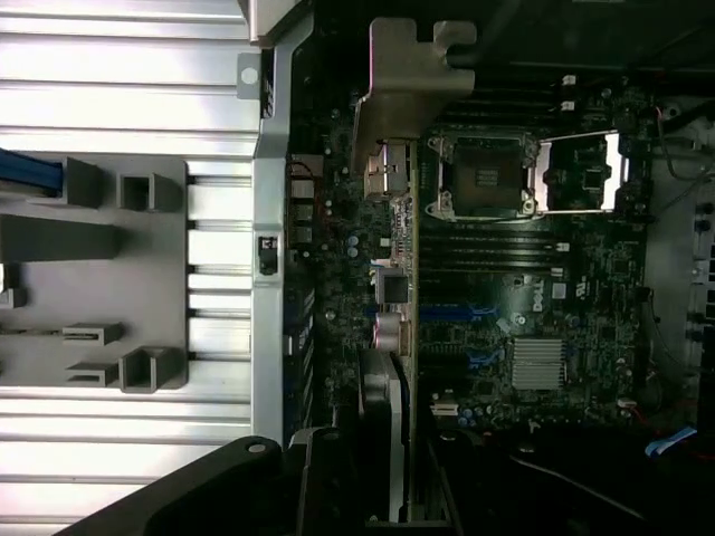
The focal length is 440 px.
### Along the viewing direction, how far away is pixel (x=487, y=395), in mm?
385

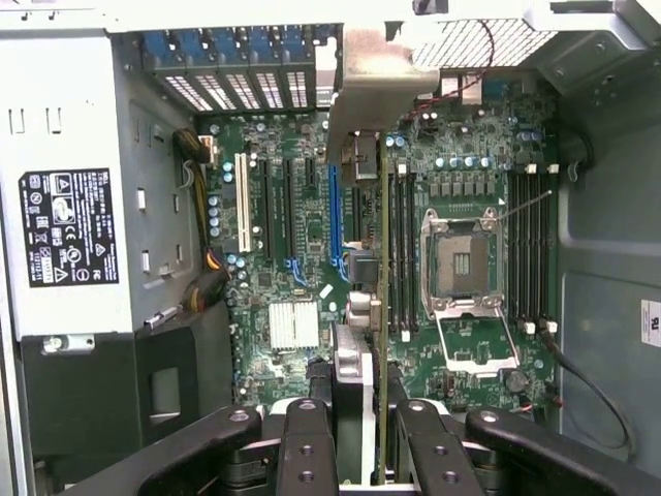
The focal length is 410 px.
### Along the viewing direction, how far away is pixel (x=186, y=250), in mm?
331

